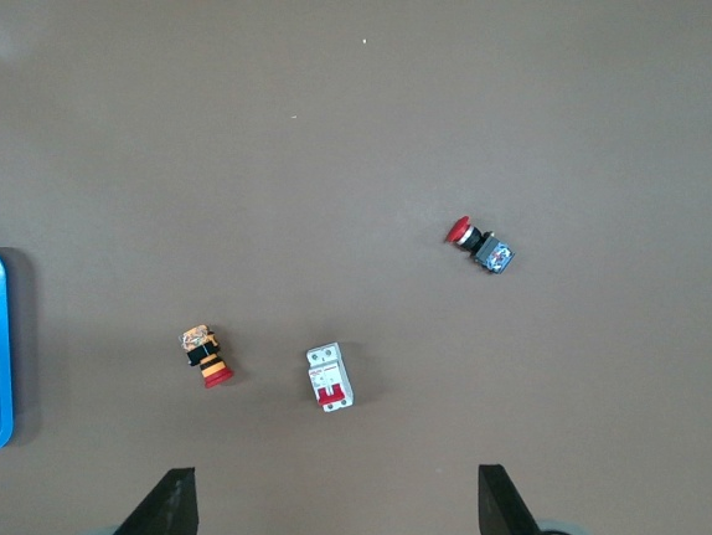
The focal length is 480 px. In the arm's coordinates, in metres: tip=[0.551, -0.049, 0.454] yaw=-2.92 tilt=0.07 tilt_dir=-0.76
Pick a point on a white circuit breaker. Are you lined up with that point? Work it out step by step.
White circuit breaker: at (329, 373)
Where the gripper would land: (370, 324)
Gap right in the picture: about -0.048 m
Gap up in the picture: about -0.050 m
Picture right, in the arm's axes = (cos(yaw), sin(yaw)) = (cos(-2.92), sin(-2.92)) = (-0.976, -0.220)
Picture up, in the arm's axes = (-sin(yaw), cos(yaw)) = (0.220, -0.976)
Move = gap right * picture right + gap up * picture up = -0.048 * (-0.976, -0.220) + (-0.050) * (0.220, -0.976) = (0.036, 0.059) m
Goal = tip + move = (0.551, -0.049) + (0.036, 0.059) = (0.587, 0.010) m
Length of the move = sqrt(0.036^2 + 0.059^2) = 0.069 m
Lined up (within 0.02 m)? 0.069 >= 0.02, so no
